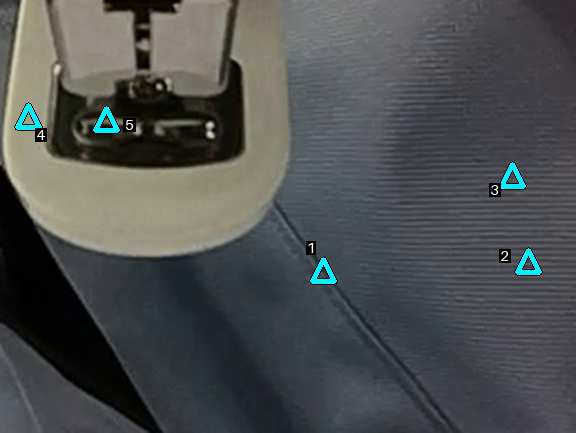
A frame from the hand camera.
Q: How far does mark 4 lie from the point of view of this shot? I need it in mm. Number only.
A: 100
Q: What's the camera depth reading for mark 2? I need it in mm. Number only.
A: 162
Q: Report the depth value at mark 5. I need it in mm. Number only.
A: 100
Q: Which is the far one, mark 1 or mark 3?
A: mark 1
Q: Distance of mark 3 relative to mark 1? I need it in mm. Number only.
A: 52
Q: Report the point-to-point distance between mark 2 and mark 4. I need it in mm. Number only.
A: 110
